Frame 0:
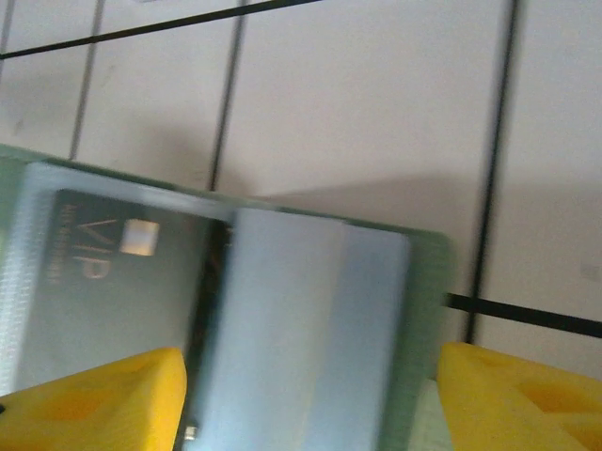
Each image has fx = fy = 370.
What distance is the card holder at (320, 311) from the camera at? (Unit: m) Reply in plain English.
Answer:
In camera coordinates, the card holder at (320, 311) has a depth of 0.109 metres.
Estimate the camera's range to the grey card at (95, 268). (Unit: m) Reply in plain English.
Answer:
The grey card at (95, 268) lies at roughly 0.115 metres from the camera.
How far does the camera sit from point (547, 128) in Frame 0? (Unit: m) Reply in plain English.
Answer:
From where the picture was taken, point (547, 128) in Frame 0 is about 0.097 metres away.
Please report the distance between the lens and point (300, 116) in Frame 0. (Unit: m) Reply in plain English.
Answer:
The estimated depth of point (300, 116) in Frame 0 from the camera is 0.133 metres.
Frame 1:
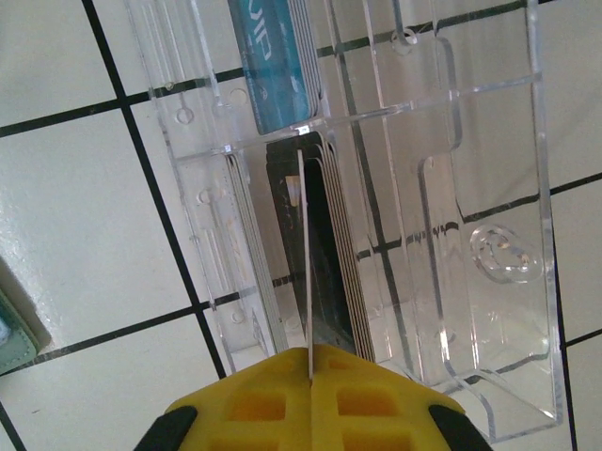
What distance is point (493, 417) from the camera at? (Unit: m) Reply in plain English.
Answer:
By my estimate, point (493, 417) is 0.230 metres from the camera.
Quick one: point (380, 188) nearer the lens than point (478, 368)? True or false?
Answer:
true
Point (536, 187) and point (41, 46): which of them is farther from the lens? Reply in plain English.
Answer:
As for point (536, 187) and point (41, 46), the farther away is point (536, 187).
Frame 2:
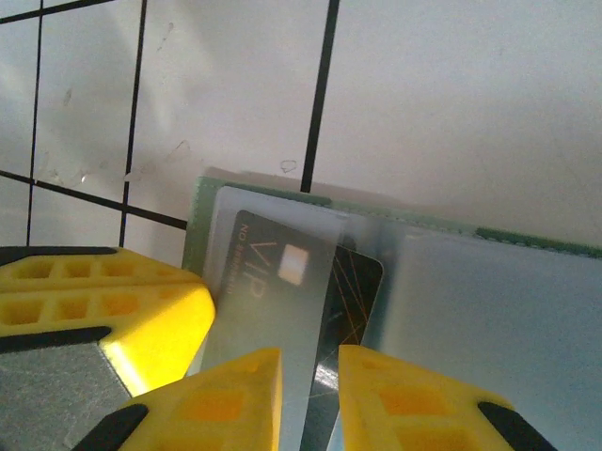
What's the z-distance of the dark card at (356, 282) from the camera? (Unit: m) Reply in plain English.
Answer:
Measured from the camera, the dark card at (356, 282) is 0.103 metres away.
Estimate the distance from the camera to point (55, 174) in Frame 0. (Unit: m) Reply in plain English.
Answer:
The range from the camera to point (55, 174) in Frame 0 is 0.111 metres.
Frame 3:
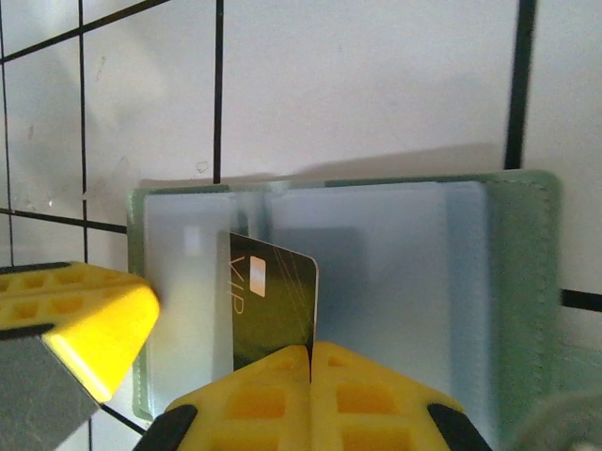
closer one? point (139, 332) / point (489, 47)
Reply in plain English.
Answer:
Comparing how far point (139, 332) and point (489, 47) are from the camera, the nearer is point (489, 47).
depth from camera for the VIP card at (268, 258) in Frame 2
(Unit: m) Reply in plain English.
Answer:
The distance from the camera to the VIP card at (268, 258) in Frame 2 comes out to 0.119 metres.
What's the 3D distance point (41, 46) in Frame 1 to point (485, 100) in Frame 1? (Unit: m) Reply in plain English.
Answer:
The Euclidean distance from point (41, 46) in Frame 1 to point (485, 100) in Frame 1 measures 0.204 metres.
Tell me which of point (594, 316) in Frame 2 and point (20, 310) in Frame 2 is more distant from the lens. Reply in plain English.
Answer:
Measured from the camera, the farther of point (594, 316) in Frame 2 and point (20, 310) in Frame 2 is point (20, 310) in Frame 2.
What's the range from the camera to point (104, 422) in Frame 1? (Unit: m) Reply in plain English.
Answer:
The depth of point (104, 422) in Frame 1 is 0.183 metres.
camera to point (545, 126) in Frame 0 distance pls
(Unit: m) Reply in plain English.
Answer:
The range from the camera to point (545, 126) in Frame 0 is 0.098 metres.
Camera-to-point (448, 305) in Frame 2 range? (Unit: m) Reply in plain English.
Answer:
Relative to the camera, point (448, 305) in Frame 2 sits at a depth of 0.090 metres.
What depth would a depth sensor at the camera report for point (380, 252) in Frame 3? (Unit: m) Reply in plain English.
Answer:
The camera sees point (380, 252) in Frame 3 at a depth of 0.097 metres.
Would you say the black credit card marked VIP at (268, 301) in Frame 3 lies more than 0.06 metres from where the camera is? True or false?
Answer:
true
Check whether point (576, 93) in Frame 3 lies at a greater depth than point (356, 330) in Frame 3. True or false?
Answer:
false
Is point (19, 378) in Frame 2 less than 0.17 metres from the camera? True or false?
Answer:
true
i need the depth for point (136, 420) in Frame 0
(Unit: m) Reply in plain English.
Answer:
From the lens, point (136, 420) in Frame 0 is about 0.070 metres away.
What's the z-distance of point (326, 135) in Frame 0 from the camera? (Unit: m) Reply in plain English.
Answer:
The distance from the camera to point (326, 135) in Frame 0 comes out to 0.127 metres.
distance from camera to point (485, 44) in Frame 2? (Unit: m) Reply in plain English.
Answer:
By my estimate, point (485, 44) in Frame 2 is 0.094 metres from the camera.
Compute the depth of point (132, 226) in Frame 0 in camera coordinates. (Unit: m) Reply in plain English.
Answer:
The distance from the camera to point (132, 226) in Frame 0 comes out to 0.118 metres.
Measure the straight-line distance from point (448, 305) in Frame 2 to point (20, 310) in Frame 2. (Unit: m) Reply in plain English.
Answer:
The actual distance between point (448, 305) in Frame 2 and point (20, 310) in Frame 2 is close to 0.113 metres.
